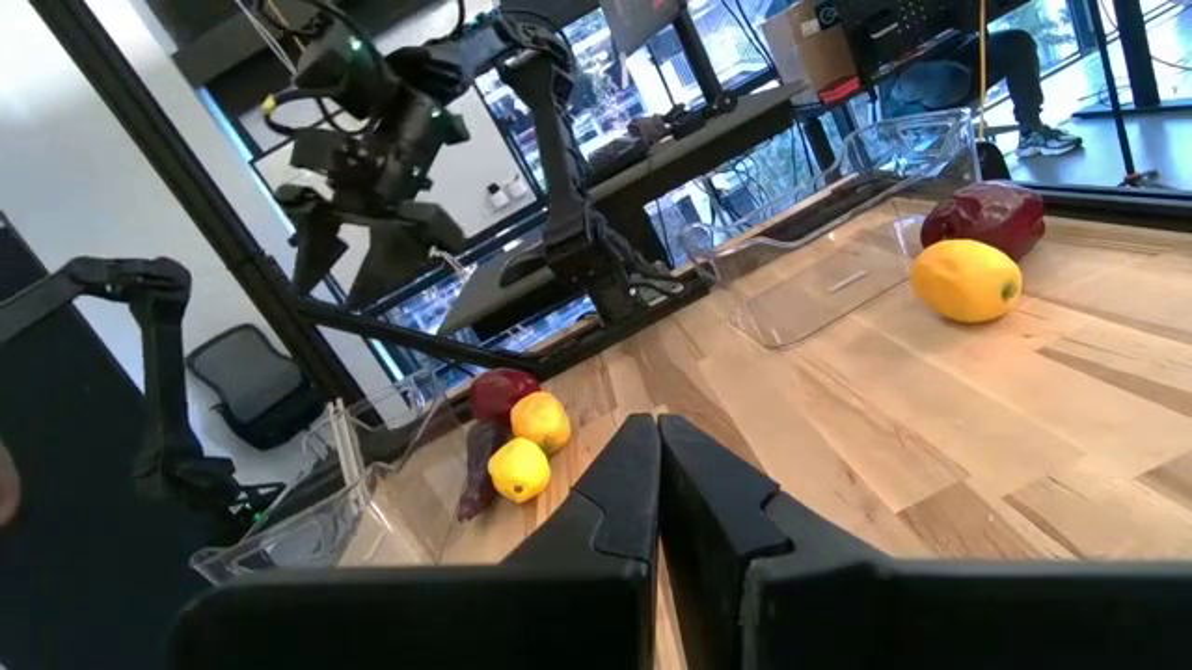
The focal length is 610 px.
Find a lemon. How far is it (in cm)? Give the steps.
Location: (965, 278)
Edge pixels: (966, 241), (966, 322)
Size in pixels = 322 − 241 = 81 px
Real size ≈ 5.8 cm
Distance = focal length × real size ÷ size in pixels = 610 × 5.8 ÷ 81 = 43.7 cm
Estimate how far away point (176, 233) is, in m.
3.010
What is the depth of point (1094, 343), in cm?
35.1
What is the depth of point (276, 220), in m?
3.215
